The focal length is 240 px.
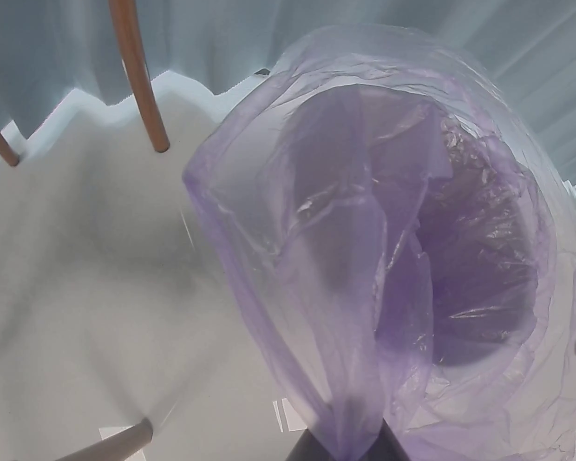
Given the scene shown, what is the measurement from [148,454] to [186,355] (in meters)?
0.18

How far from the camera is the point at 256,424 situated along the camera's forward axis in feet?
0.95

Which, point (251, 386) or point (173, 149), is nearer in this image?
point (251, 386)

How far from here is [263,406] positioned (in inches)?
11.82

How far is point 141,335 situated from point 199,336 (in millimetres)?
90

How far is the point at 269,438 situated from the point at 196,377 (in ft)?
0.47

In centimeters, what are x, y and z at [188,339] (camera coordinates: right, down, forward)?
(-14.9, 14.9, 31.9)

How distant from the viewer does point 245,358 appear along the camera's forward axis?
12.63 inches

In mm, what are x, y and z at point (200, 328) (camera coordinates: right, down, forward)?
(-131, 134, 326)

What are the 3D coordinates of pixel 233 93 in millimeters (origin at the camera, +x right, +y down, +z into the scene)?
(-129, -304, 516)

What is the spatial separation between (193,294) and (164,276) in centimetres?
5.4

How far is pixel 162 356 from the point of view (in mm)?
307

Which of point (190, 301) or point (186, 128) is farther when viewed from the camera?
point (186, 128)

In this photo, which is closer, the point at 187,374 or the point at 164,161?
the point at 187,374

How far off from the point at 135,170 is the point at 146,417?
398 millimetres

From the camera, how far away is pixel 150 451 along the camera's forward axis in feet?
0.84

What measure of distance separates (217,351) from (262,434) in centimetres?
14.6

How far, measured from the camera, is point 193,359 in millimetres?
311

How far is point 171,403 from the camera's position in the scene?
0.938 feet

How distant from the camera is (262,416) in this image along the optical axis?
0.29 m

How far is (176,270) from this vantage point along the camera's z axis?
348 millimetres
